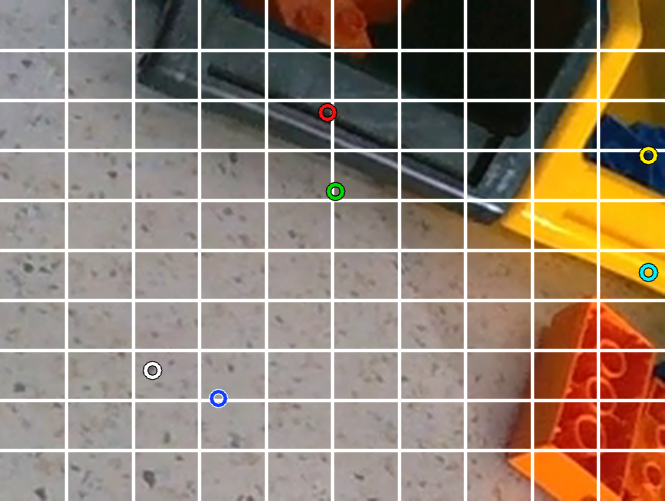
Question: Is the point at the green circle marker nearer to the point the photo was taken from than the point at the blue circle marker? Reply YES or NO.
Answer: NO

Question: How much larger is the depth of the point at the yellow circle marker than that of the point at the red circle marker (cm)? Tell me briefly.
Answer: 9.1 cm.

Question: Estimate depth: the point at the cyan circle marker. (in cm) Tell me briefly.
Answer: Maybe 33.5 cm.

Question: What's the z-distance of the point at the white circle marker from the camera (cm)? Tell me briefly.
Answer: Roughly 25.4 cm from the viewpoint.

